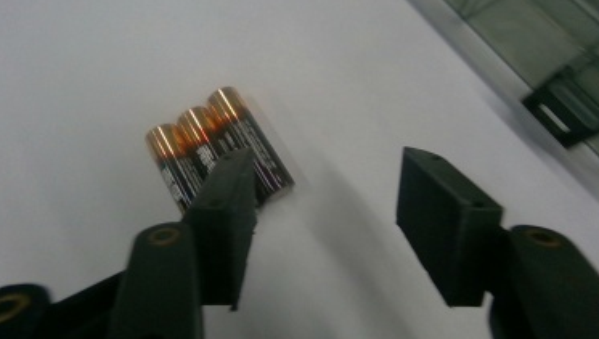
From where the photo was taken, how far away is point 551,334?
50mm

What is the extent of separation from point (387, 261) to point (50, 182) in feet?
0.47

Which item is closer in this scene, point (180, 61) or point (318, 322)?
point (318, 322)

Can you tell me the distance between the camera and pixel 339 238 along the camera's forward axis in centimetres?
13.7

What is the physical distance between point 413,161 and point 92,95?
5.68 inches

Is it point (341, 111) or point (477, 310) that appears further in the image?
point (341, 111)

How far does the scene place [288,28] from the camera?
6.43 inches

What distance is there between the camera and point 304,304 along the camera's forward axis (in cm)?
13.1

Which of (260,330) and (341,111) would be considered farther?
(341,111)

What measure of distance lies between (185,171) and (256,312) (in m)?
0.06

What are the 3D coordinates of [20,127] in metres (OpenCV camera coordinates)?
(-0.125, -0.019, 0.153)

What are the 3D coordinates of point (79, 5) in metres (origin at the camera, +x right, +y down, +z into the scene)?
(-0.110, -0.082, 0.170)

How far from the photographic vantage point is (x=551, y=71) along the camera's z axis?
0.13 m

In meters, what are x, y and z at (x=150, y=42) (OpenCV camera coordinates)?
(-0.071, -0.060, 0.163)

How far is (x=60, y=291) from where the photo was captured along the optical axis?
13.5 cm

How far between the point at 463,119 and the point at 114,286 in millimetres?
140

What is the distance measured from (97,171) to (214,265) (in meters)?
0.10

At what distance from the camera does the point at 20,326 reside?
0.162 feet

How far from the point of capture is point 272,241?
0.14 m

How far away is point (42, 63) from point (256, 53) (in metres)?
0.10

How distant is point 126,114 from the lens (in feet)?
0.51
